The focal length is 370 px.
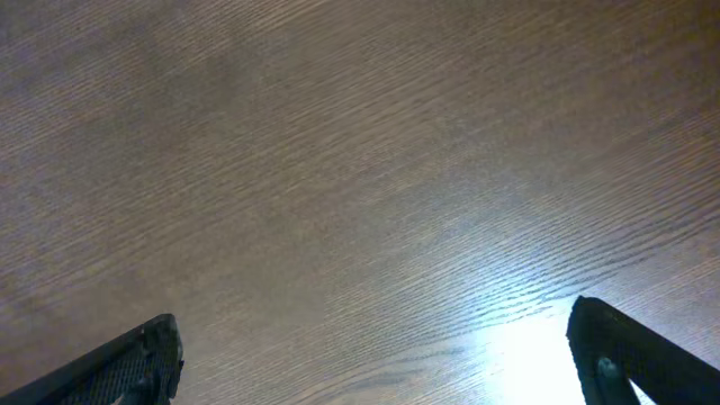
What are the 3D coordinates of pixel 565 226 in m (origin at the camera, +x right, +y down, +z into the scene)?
(0.157, 0.019, 0.273)

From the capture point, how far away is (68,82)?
0.816 feet

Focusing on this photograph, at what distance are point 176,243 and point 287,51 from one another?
158mm

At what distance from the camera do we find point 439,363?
0.912 ft

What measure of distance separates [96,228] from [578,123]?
0.36m

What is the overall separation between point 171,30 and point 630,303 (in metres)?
0.39

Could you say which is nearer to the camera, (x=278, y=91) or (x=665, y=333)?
(x=278, y=91)

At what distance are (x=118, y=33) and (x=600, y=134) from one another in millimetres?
351

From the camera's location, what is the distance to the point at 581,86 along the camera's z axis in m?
0.27

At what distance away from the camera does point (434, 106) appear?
0.26m

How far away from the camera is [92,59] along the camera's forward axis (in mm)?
248

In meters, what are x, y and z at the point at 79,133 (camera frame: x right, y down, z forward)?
(-0.193, -0.047, 0.252)

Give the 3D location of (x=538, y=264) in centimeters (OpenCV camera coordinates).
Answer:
(13.7, 4.8, 27.5)

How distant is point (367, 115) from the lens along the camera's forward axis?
0.26 m

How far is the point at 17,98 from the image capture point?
0.25 meters

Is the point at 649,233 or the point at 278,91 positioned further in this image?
the point at 649,233

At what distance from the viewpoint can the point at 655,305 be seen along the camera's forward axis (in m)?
0.28

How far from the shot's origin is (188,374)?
0.27 meters

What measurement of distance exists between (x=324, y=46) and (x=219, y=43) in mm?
72

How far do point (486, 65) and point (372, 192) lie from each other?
4.82 inches
